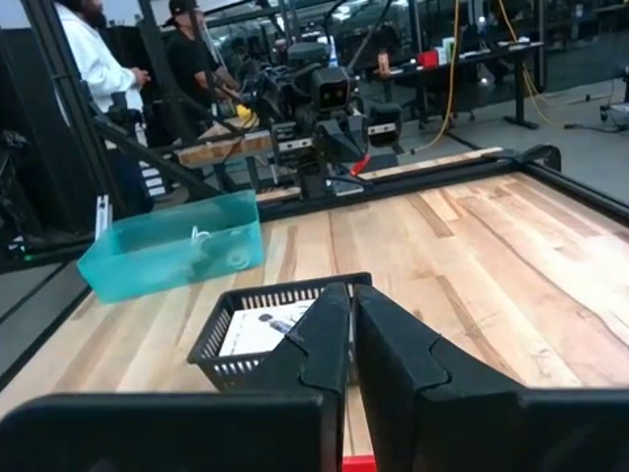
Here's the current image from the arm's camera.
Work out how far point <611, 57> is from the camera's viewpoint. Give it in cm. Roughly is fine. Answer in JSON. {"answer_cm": 432}
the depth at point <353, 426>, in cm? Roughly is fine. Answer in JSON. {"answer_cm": 32}
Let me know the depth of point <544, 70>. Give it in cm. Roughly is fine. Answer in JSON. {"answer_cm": 450}
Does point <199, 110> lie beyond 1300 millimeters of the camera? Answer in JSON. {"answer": true}
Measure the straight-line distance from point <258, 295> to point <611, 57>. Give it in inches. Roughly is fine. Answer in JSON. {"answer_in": 210}
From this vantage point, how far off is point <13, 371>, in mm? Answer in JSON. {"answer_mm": 484}
